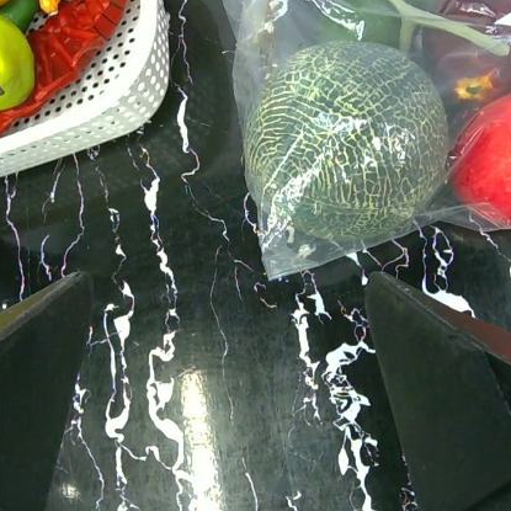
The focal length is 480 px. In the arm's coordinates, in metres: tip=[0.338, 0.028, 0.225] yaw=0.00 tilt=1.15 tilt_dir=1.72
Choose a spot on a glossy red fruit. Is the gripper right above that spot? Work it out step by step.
Glossy red fruit: at (472, 74)
Going straight down, the gripper lands at: (323, 318)
Offset right in the picture ≈ 0.102 m
Offset up in the picture ≈ 0.129 m
Picture right, in the arm's axes = (cos(yaw), sin(yaw)) = (cos(0.00), sin(0.00)) = (1.000, 0.000)
Picture up, in the arm's axes = (-sin(yaw), cos(yaw)) = (0.000, 1.000)
Move = offset right × picture right + offset up × picture up = 0.102 × (1.000, 0.000) + 0.129 × (0.000, 1.000) = (0.102, 0.129) m
New position = tip + move = (0.338, 0.028) + (0.102, 0.129) = (0.440, 0.157) m
Distance to move = √(0.102² + 0.129²) = 0.164 m
Lined up (within 0.02 m)? 0.164 ≥ 0.02, so no
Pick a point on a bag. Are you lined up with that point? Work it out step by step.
Bag: at (422, 86)
Going straight down, the gripper lands at: (323, 318)
Offset right in the picture ≈ 0.073 m
Offset up in the picture ≈ 0.115 m
Picture right, in the arm's axes = (cos(yaw), sin(yaw)) = (cos(0.00), sin(0.00)) = (1.000, 0.000)
Picture up, in the arm's axes = (-sin(yaw), cos(yaw)) = (0.000, 1.000)
Move = offset right × picture right + offset up × picture up = 0.073 × (1.000, 0.000) + 0.115 × (0.000, 1.000) = (0.073, 0.115) m
New position = tip + move = (0.338, 0.028) + (0.073, 0.115) = (0.411, 0.143) m
Distance to move = √(0.073² + 0.115²) = 0.136 m
Lined up (within 0.02 m)? 0.136 ≥ 0.02, so no
